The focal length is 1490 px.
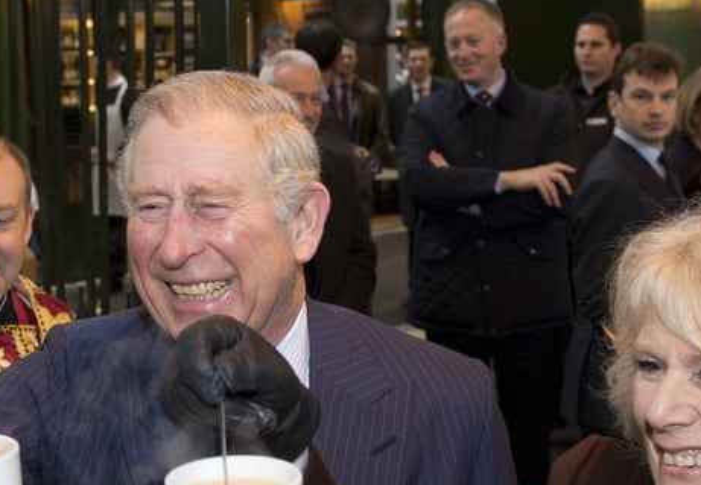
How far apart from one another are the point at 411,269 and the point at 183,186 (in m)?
3.93

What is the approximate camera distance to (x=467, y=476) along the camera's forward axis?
2.44 metres

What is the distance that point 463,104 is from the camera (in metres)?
5.97

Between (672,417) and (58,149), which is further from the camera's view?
(58,149)

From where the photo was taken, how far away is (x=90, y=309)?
15.7 feet

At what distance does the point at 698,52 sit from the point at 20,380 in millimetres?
6852

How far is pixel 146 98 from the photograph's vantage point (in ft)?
7.36

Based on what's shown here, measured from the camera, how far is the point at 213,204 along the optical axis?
2204 millimetres

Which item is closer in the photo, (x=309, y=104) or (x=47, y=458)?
(x=47, y=458)

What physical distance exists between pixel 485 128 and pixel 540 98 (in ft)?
0.87

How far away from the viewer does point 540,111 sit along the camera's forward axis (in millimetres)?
5907

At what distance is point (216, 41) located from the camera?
4169 millimetres

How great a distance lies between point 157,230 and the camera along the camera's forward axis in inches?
86.6

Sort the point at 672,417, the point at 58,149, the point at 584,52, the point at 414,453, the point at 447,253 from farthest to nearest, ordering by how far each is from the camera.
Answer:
the point at 584,52
the point at 447,253
the point at 58,149
the point at 414,453
the point at 672,417

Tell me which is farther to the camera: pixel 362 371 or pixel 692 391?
pixel 362 371

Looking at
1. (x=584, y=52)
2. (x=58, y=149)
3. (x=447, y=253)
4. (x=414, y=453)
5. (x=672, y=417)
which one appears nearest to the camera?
(x=672, y=417)

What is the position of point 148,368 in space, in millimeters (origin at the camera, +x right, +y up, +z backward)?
(-308, -192, -2248)

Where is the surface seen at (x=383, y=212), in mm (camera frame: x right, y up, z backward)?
(385, 346, -17258)

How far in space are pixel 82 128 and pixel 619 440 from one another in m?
2.80

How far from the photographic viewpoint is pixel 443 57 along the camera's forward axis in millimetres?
19640

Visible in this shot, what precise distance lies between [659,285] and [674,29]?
663cm

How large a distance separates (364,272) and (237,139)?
139 inches

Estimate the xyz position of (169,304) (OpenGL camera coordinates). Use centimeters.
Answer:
(-27, -9, -223)
